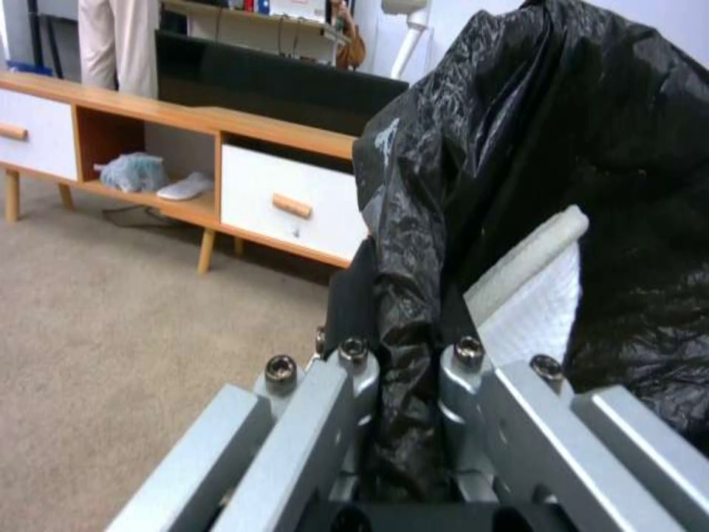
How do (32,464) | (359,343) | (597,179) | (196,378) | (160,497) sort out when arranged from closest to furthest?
(160,497) < (359,343) < (597,179) < (32,464) < (196,378)

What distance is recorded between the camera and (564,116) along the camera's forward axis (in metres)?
0.158

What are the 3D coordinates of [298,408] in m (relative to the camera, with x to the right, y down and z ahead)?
(-0.011, 0.022, 0.075)

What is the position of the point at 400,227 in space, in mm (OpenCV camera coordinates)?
(15, -9, 110)

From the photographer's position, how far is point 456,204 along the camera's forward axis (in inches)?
5.16

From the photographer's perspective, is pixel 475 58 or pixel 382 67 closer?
pixel 475 58

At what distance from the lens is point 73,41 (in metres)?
2.678

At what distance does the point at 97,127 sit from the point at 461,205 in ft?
4.632

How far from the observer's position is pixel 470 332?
0.334 feet

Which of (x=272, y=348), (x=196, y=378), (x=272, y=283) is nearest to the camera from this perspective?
(x=196, y=378)

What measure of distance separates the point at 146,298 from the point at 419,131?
1.100 meters

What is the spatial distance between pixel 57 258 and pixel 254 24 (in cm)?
146.7

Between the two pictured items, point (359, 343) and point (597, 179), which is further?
point (597, 179)

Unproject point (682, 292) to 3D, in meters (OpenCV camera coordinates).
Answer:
(0.163, 0.010, 0.176)

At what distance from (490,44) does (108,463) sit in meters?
0.739

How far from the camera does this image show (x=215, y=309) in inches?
41.21

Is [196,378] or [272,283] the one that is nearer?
[196,378]

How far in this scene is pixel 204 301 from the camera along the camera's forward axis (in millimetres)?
1066

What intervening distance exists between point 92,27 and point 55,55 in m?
1.396

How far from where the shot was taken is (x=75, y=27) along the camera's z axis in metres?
2.661

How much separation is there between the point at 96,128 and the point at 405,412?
56.76 inches

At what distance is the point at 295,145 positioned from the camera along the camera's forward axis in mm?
1002

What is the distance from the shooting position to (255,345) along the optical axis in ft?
3.082
